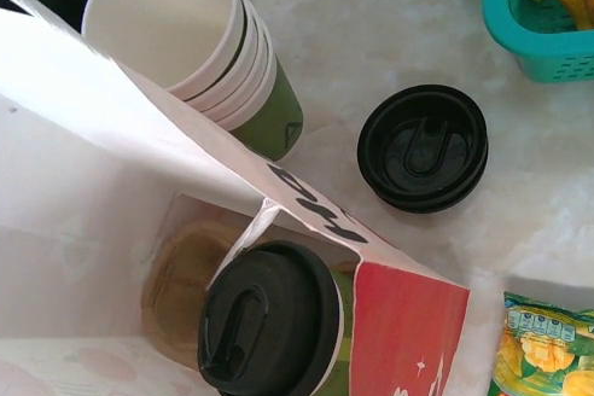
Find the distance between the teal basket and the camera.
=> About 24.4 cm
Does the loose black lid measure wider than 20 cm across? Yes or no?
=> No
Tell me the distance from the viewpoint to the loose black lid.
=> About 34.4 cm
